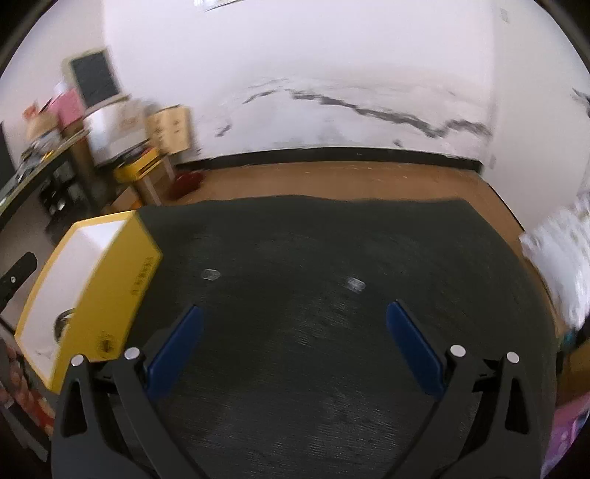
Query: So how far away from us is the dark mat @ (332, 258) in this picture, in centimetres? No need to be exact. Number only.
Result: 33
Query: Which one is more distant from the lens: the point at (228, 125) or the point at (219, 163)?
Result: point at (219, 163)
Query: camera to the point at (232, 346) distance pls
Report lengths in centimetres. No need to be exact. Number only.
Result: 25
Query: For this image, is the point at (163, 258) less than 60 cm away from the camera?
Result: yes
